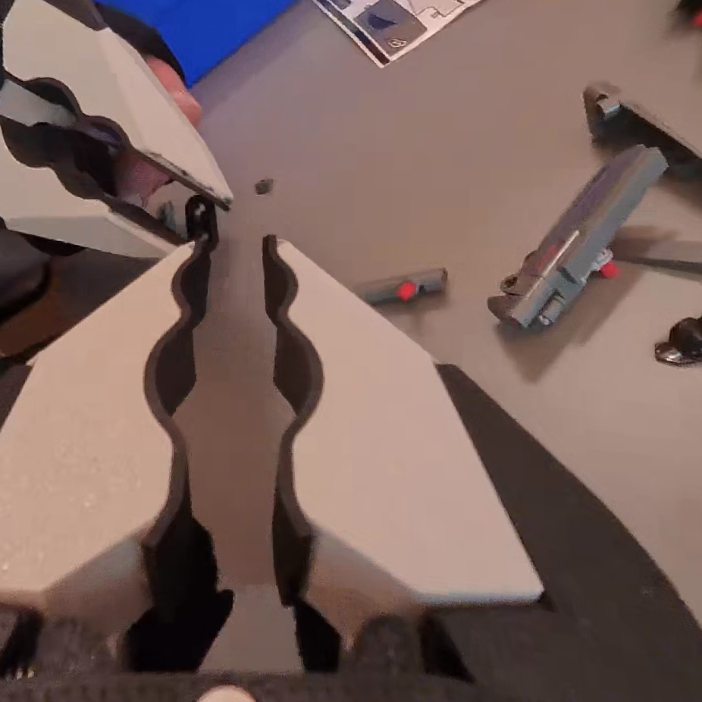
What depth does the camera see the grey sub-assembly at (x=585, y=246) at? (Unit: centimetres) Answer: 19.9 centimetres from the camera.
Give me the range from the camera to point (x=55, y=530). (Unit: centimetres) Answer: Maybe 6.5 centimetres.
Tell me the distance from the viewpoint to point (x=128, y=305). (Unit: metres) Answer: 0.101 metres or so.
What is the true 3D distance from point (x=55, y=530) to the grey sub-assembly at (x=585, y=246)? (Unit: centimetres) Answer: Roughly 17.5 centimetres.
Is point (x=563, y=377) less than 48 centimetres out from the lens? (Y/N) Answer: Y
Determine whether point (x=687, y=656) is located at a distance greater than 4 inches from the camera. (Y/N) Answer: N
